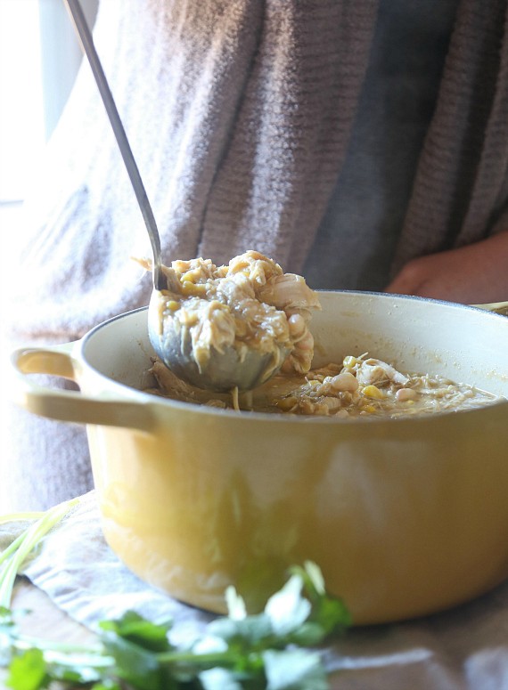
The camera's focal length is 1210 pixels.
[request] Work out how far the pot handle seen at x=69, y=398 is from the camera's viewpoint. In cm, please. Just the number.
[reply] 67
[request] Which of the two, the surface at x=235, y=296 or the surface at x=245, y=501, is further from the camera?
[reply] surface at x=235, y=296
[request] Would the surface at x=447, y=384 be more than 120 cm from the camera in this shot? True or false?
[reply] False
[request] How far is the pot handle seen at x=69, y=398 from the surface at x=245, y=501 (cm)? Just the number.
[reply] 11
[request] How much distance separates the camera from the surface at x=416, y=450 (cm)? Just the number.
[reply] 65
[request] dist the surface at x=447, y=384 to the surface at x=235, y=296 (cm)? Just the number.
[reply] 22
